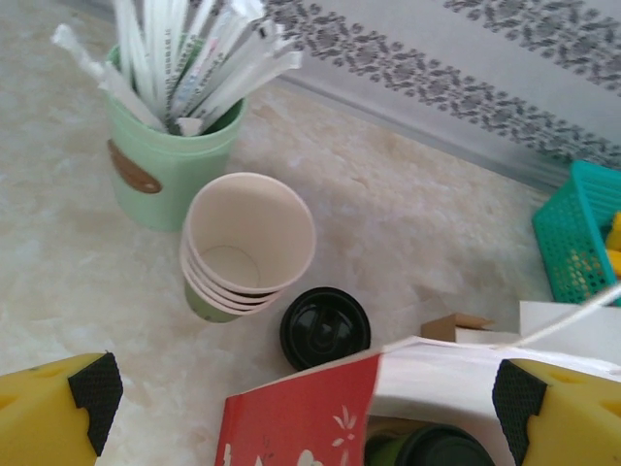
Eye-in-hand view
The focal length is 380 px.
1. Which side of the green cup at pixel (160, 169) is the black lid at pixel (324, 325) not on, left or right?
left
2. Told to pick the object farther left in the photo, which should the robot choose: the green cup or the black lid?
the green cup
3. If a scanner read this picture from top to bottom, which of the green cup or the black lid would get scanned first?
the green cup
